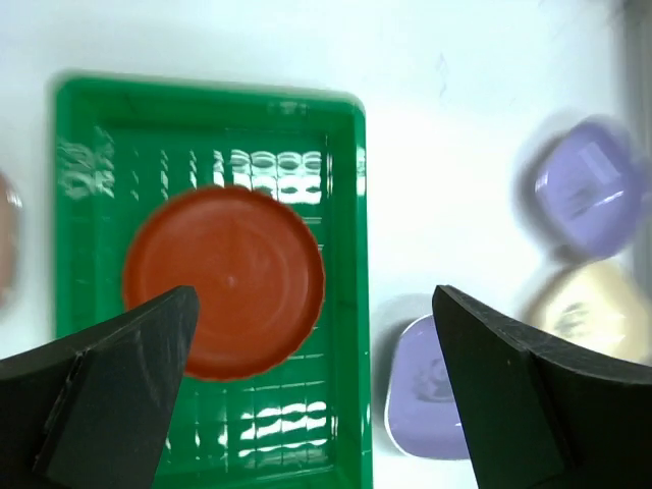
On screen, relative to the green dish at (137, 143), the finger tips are lower.
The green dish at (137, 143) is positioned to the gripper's left.
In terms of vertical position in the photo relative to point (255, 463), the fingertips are further up.
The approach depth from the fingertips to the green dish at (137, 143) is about 0.23 m.
